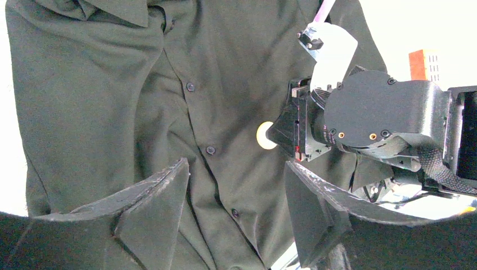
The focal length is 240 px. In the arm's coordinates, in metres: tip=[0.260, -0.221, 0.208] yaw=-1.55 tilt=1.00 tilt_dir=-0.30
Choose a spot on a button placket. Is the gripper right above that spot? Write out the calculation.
Button placket: pixel (210, 149)
Where the gripper would land: (174, 159)
Offset right in the image ≈ 0.048 m
Offset up in the image ≈ 0.013 m
Image right, in the arm's axes = (cos(yaw), sin(yaw)) = (cos(-1.55), sin(-1.55)) = (0.021, -1.000)
Image up, in the arm's axes = (-sin(yaw), cos(yaw)) = (1.000, 0.021)
Move = offset right · image right + offset up · image up = 0.048 · (0.021, -1.000) + 0.013 · (1.000, 0.021) = (0.014, -0.048) m
Goal = tip + move = (0.260, -0.221) + (0.014, -0.048) = (0.274, -0.269) m
Distance to move = √(0.014² + (-0.048)²) = 0.050 m
Lined up (within 0.02 m)? 0.050 ≥ 0.02, so no
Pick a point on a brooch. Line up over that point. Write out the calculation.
Brooch: pixel (264, 135)
Where the gripper would land: (174, 159)
Offset right in the image ≈ 0.137 m
Offset up in the image ≈ 0.035 m
Image right, in the arm's axes = (cos(yaw), sin(yaw)) = (cos(-1.55), sin(-1.55)) = (0.021, -1.000)
Image up, in the arm's axes = (-sin(yaw), cos(yaw)) = (1.000, 0.021)
Move = offset right · image right + offset up · image up = 0.137 · (0.021, -1.000) + 0.035 · (1.000, 0.021) = (0.038, -0.136) m
Goal = tip + move = (0.260, -0.221) + (0.038, -0.136) = (0.298, -0.357) m
Distance to move = √(0.038² + (-0.136)²) = 0.141 m
Lined up to begin with (within 0.02 m)? 0.141 ≥ 0.02, so no
